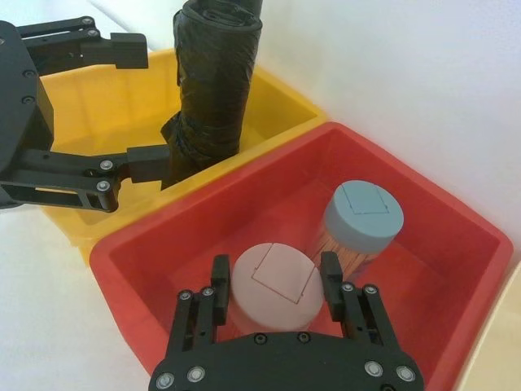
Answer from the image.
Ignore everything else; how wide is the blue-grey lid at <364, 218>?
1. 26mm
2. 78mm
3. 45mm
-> 3
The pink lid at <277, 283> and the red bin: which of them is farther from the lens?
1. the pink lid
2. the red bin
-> 2
